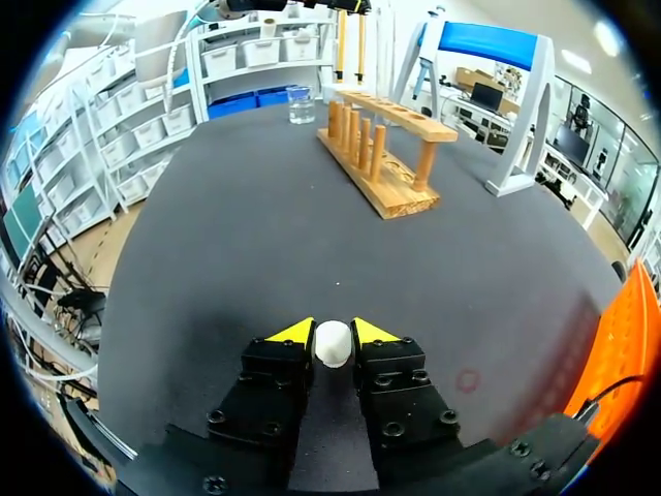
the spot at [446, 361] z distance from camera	0.107 m
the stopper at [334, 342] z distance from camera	0.097 m
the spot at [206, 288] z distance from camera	0.145 m
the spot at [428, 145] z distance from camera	0.167 m
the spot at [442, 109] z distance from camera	2.472 m
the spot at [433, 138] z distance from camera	0.150 m
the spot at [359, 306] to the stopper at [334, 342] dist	0.045 m
